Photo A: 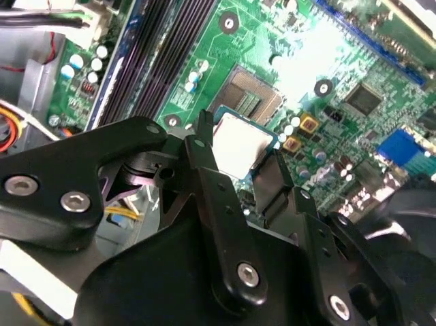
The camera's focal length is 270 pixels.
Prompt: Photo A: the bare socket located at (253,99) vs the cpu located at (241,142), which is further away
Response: bare socket

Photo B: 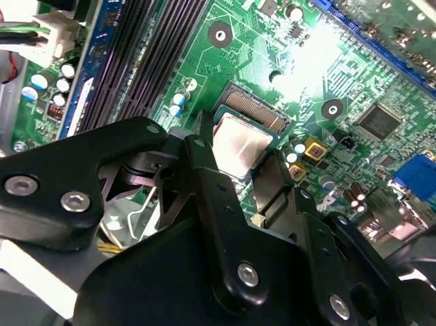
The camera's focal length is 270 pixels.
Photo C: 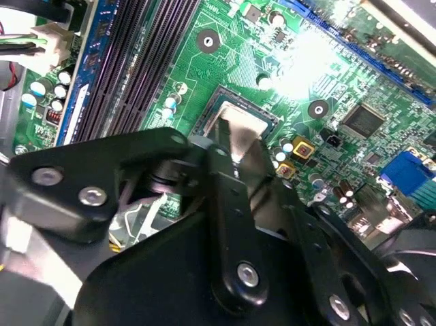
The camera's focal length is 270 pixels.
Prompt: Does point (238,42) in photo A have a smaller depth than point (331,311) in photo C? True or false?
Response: False.

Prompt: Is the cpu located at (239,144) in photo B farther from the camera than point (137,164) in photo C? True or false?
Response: True.

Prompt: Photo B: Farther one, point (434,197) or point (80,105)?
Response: point (434,197)

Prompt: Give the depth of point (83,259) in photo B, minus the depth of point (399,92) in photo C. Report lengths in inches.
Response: -3.6

